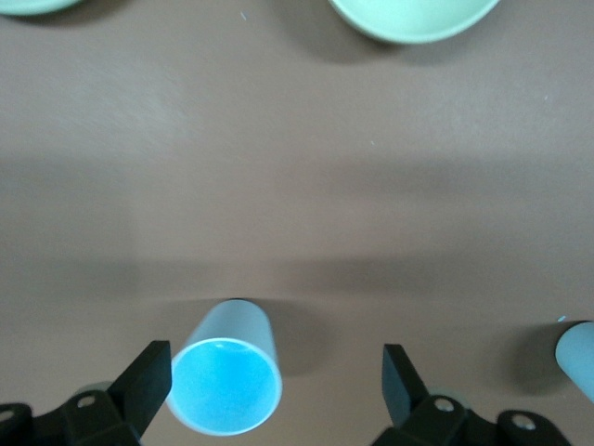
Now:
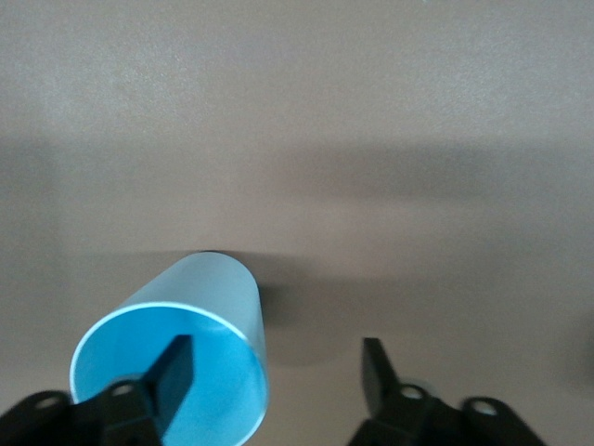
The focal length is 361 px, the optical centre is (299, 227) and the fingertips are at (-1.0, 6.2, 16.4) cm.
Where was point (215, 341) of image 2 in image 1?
[242, 359]
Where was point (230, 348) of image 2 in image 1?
[253, 363]
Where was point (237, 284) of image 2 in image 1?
[257, 321]
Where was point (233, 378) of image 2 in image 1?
[255, 382]
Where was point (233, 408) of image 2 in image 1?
[255, 402]
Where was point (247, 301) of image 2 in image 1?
[266, 334]
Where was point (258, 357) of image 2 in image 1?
[275, 368]
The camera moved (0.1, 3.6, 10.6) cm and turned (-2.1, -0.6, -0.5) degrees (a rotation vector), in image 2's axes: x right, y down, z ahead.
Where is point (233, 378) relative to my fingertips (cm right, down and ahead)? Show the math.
Same point in image 1: (255, 382)
Lens distortion: small
Corrected for the turn = (255, 382) rotated by (2.1, 0.6, 0.5) degrees = (258, 366)
Parallax in x = 258 - 233 = 25 px
Pixels from centre = 258 - 299 = -41 px
Depth = (focal length * move right - pixels from centre * move ahead) / parallax = (361 * 0.1 - (-41) * 10.6) / 25 = (36.1 - (-434.6)) / 25 = 470.7 / 25 = 18.8 cm
Right of the camera = (x - centre x) * depth / focal length = (233 - 299) * 18.8 / 361 = -3.4 cm
Down from the camera = (y - centre y) * depth / focal length = (378 - 227) * 18.8 / 361 = 7.9 cm
From the fingertips = (right, down, depth) - fingertips = (-3.4, 7.9, 18.8) - (-1.0, 6.2, 16.4) = (-2.4, 1.7, 2.4) cm
Between the fingers? no
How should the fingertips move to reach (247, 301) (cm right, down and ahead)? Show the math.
Same point in image 1: (266, 334)
Lens distortion: small
Corrected for the turn = (266, 334) rotated by (2.1, 0.6, 0.5) degrees = (269, 319)
Parallax in x = 269 - 247 = 22 px
Pixels from centre = 269 - 299 = -30 px
Depth = (focal length * move right - pixels from centre * move ahead) / parallax = (361 * 0.1 - (-30) * 10.6) / 22 = (36.1 - (-318)) / 22 = 354.1 / 22 = 16.1 cm
Right of the camera = (x - centre x) * depth / focal length = (247 - 299) * 16.1 / 361 = -2.3 cm
Down from the camera = (y - centre y) * depth / focal length = (301 - 227) * 16.1 / 361 = 3.3 cm
From the fingertips = (right, down, depth) - fingertips = (-2.3, 3.3, 16.1) - (-1.0, 6.2, 16.4) = (-1.3, -2.9, -0.3) cm
Between the fingers? no
